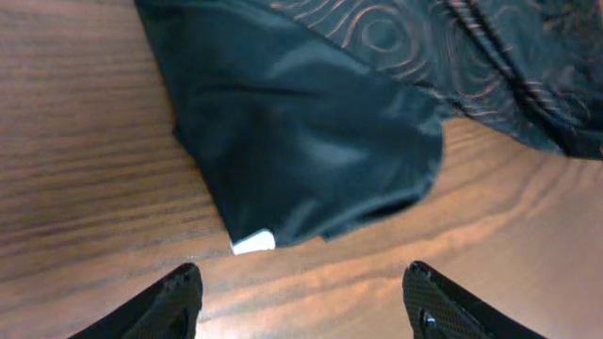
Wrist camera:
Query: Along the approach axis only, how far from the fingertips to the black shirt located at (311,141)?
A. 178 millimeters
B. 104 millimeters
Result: B.
